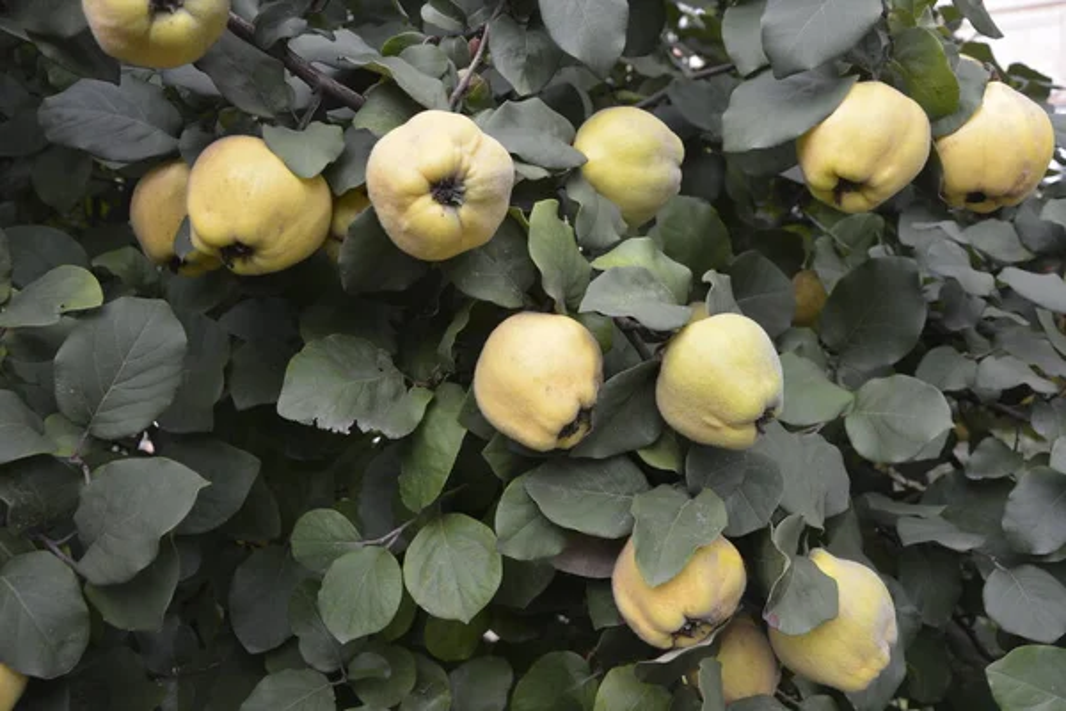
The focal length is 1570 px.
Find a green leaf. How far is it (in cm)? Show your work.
Pixel: (119, 367)
Edge pixels: (79, 423), (166, 303)
Span in pixels = √((166 - 79)² + (423 - 303)²) = 148 px
Real span ≈ 8.6 cm
Depth = focal length × real span / span in pixels = 1570 × 8.6 / 148 = 91.2 cm
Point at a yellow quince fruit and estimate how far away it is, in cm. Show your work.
Pixel: (439, 185)
Edge pixels: (411, 118), (468, 249)
Span in pixels = √((468 - 411)² + (249 - 118)²) = 143 px
Real span ≈ 7.7 cm
Depth = focal length × real span / span in pixels = 1570 × 7.7 / 143 = 84.5 cm
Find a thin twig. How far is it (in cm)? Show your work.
Pixel: (299, 66)
Edge pixels: (230, 20), (361, 107)
Span in pixels = √((361 - 230)² + (107 - 20)²) = 157 px
Real span ≈ 9.4 cm
Depth = focal length × real span / span in pixels = 1570 × 9.4 / 157 = 94.0 cm
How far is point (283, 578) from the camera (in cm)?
101.0
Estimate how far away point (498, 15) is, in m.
0.983
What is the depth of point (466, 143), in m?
0.850
